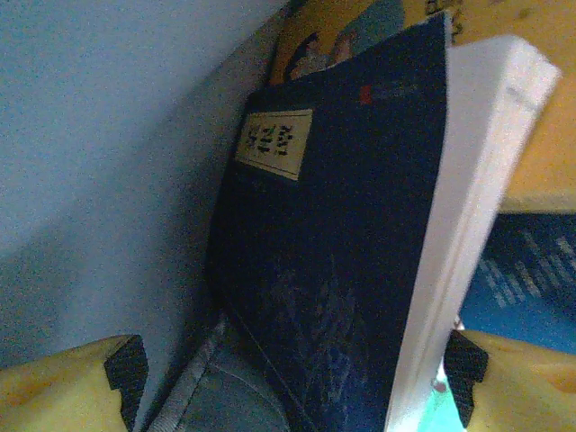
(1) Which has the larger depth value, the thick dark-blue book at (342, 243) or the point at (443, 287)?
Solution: The thick dark-blue book at (342, 243)
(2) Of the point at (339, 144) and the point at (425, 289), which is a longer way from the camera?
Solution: The point at (339, 144)
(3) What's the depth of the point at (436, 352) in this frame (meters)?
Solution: 0.090 m
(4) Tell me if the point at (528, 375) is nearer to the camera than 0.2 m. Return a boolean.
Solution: True
